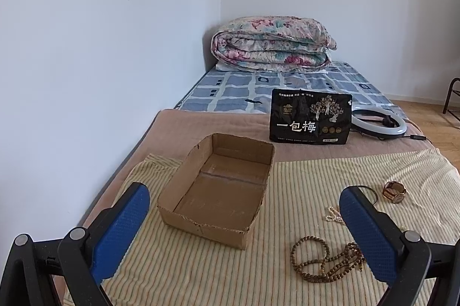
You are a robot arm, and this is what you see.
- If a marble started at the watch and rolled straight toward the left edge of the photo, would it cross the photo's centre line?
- yes
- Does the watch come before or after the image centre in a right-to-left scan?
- before
